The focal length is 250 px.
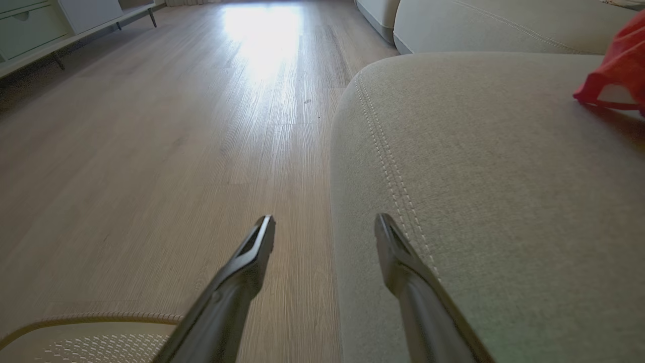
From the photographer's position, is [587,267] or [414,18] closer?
[587,267]

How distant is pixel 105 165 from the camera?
29.12 inches

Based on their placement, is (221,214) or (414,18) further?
(414,18)

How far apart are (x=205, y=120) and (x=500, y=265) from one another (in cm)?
97.8

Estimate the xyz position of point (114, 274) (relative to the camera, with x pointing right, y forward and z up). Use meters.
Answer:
(-0.413, 0.490, -0.185)

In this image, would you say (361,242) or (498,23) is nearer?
(361,242)

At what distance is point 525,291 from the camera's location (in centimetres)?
11.6

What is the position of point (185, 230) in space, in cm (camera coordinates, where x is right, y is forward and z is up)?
(-30.7, 56.4, -11.0)

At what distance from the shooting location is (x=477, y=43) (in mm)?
685

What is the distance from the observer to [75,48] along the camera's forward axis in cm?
166.2

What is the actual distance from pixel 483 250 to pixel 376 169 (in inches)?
4.12

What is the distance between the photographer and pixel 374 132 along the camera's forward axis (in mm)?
246

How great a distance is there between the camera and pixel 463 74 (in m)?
0.269

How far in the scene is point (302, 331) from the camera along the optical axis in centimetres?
41.8

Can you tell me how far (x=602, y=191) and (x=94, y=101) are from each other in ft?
4.963

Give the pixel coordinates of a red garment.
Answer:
[612,75]

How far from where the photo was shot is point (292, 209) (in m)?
0.604

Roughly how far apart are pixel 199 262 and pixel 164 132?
570 mm
